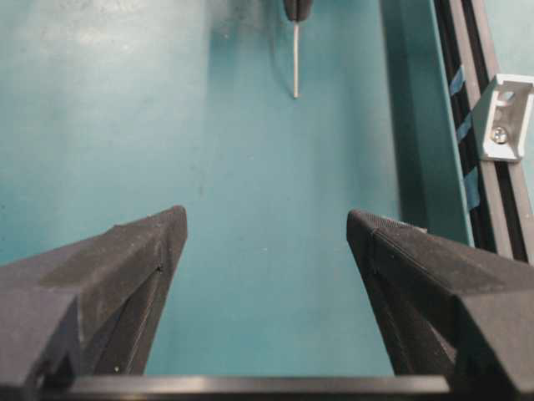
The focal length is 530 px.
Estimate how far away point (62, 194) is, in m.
0.26
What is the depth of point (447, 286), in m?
0.10
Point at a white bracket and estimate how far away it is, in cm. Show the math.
Pixel: (505, 116)
Edges: (498, 160), (504, 75)
Apparent size = sqrt((504 - 498)^2 + (160 - 75)^2) = 85 px
Physical size ≈ 3.8 cm
Depth = focal length * physical size / apparent size = 530 * 3.8 / 85 = 23.7 cm
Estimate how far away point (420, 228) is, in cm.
26.4
